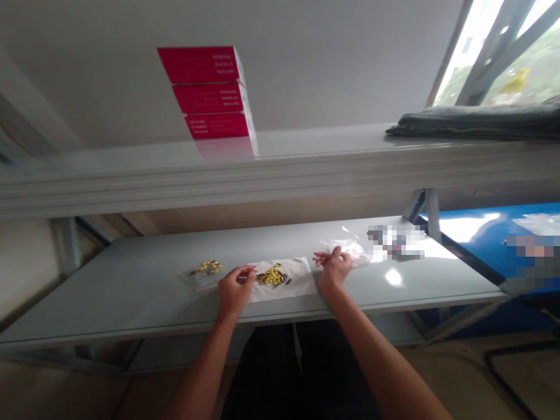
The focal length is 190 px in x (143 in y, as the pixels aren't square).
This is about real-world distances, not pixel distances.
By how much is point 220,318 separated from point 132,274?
1.207 ft

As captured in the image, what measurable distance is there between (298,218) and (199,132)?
0.70 metres

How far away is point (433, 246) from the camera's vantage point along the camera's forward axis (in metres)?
0.53

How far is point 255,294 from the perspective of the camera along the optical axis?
1.460 ft

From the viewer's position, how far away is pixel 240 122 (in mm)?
345

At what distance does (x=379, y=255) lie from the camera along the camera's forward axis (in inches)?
20.61

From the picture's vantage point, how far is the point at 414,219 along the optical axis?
69.0cm

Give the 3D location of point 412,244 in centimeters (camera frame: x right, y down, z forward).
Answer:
(40.7, 14.3, 54.3)

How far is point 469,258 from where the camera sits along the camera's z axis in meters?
0.47

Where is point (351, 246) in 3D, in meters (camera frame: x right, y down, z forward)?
(0.223, 0.150, 0.559)

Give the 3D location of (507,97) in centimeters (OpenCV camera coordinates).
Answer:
(40.5, -26.7, 30.9)

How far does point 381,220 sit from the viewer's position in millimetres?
685

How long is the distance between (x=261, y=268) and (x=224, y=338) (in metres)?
0.20

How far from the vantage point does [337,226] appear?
64.7 cm

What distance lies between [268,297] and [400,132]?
1.584 feet

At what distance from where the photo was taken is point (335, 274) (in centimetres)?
41.0

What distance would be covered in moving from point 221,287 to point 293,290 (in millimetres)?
167
